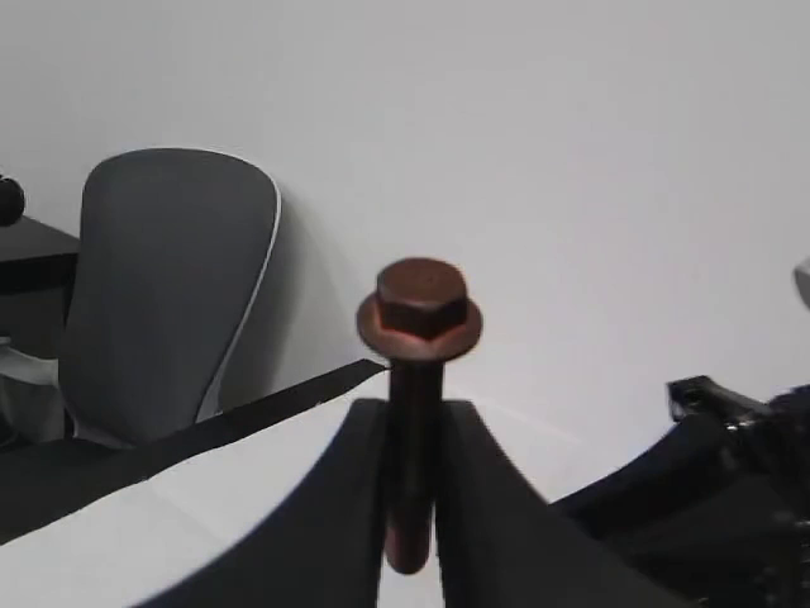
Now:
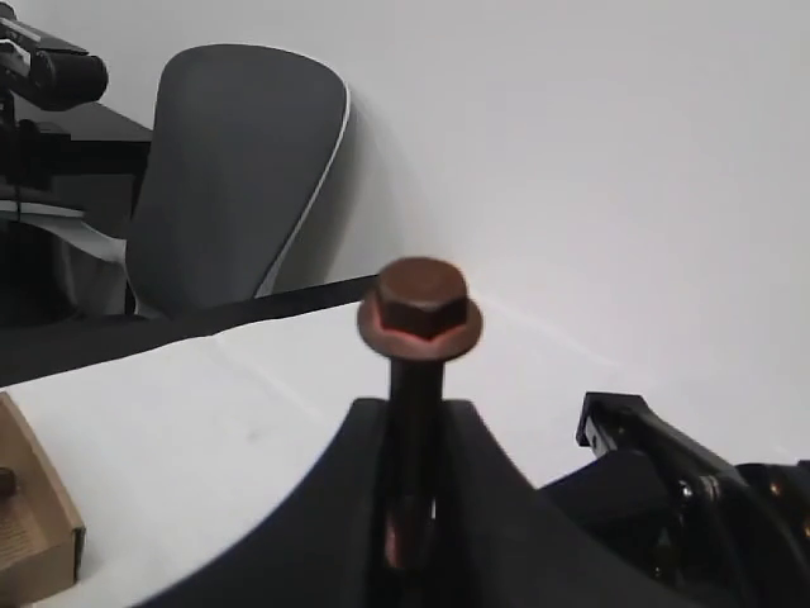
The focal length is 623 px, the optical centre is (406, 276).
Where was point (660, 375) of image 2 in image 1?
[626, 451]
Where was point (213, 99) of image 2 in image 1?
[139, 207]
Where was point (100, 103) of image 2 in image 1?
[23, 217]
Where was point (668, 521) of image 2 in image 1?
moved
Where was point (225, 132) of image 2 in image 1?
[154, 240]
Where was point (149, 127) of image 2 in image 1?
[76, 237]
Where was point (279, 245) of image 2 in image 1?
[220, 354]
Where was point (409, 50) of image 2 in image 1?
[334, 144]
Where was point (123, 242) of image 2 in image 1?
[55, 363]
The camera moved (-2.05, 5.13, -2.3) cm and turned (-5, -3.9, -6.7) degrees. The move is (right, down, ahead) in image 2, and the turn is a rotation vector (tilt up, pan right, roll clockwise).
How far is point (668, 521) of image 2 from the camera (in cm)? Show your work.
In image 1: it moved, so can't triangulate
Estimated depth ~ 13.4 cm
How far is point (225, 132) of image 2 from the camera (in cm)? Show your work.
In image 1: (154, 240)
Lens distortion: small
Corrected for the turn = (154, 240) rotated by (5, 3.9, 6.7) degrees = (209, 160)
Parallax in y = 160 - 132 = 28 px
Pixels from centre = 160 - 276 = -116 px
Depth = (focal length * move down - pixels from centre * move ahead) / parallax = (623 * 5.13 - (-116) * (-2.3)) / 28 = (3195.99 - 266.8) / 28 = 2929.19 / 28 = 104.6 cm
